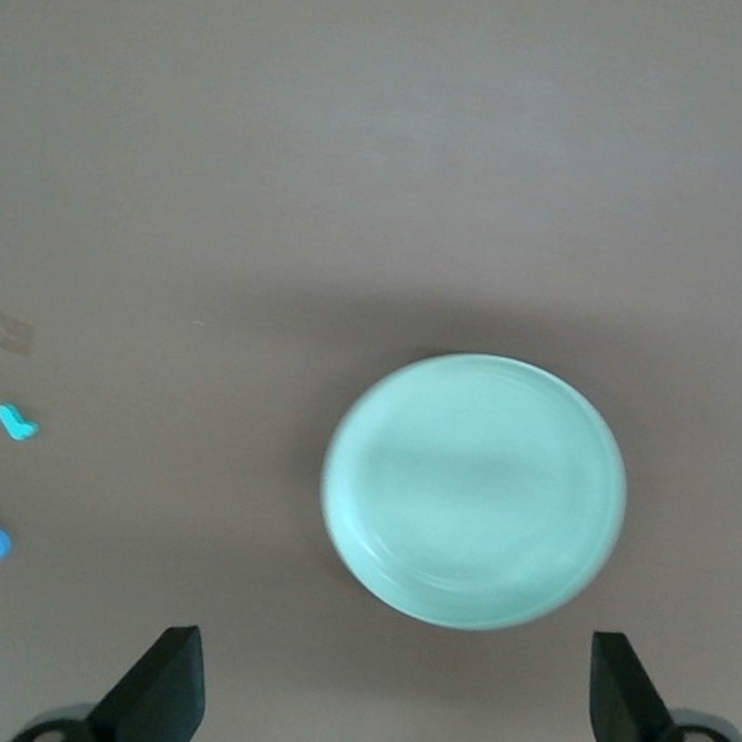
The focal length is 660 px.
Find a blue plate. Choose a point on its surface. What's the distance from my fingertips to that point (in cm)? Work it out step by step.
Where the fingertips would meet: at (403, 648), depth ≈ 16.4 cm
Blue plate: at (474, 477), depth ≈ 45.9 cm
Forward = object depth − fingertip depth = 45.9 − 16.4 = 29.5 cm
Right of the fingertips ≈ 3.0 cm
Down from the fingertips ≈ -1.1 cm
Distance = √(forward² + right² + down²) = √(29.5² + 3.0² + (-1.1)²) = 29.7 cm
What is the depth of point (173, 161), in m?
0.41
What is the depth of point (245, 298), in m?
0.43
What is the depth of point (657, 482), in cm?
46.2
